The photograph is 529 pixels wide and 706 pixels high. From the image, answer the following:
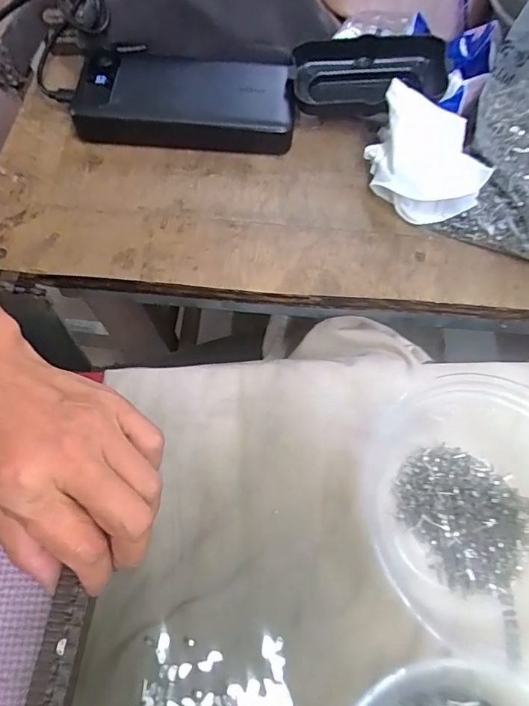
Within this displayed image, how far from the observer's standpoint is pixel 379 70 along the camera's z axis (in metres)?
0.363

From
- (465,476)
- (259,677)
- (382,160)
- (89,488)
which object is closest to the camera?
(89,488)

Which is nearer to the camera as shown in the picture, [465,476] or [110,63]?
[465,476]

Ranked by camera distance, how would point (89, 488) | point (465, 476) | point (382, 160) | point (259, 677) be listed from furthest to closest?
point (382, 160) > point (465, 476) > point (259, 677) > point (89, 488)

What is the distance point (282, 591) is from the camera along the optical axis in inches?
9.92

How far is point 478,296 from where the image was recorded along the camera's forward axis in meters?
0.311

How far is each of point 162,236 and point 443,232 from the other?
188 millimetres

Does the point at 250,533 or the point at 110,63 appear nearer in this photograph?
the point at 250,533

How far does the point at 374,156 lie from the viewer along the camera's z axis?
1.096 feet

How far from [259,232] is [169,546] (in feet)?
0.659

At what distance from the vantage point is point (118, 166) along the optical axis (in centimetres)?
34.7

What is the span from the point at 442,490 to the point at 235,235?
20.3 cm

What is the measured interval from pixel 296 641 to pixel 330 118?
354 mm

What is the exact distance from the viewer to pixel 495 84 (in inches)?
12.39

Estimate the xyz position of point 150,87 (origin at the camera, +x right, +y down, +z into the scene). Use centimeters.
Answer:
(-8.3, -19.3, 35.5)

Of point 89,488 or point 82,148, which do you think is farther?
point 82,148

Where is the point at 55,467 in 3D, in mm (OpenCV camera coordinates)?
(-87, 48, 203)

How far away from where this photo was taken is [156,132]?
0.346 m

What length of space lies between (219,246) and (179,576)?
0.198 m

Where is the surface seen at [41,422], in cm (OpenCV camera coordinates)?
(-9.8, 3.1, 21.3)

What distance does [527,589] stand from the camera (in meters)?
0.264

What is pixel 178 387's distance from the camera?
0.311 meters

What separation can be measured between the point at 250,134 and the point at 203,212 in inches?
2.71
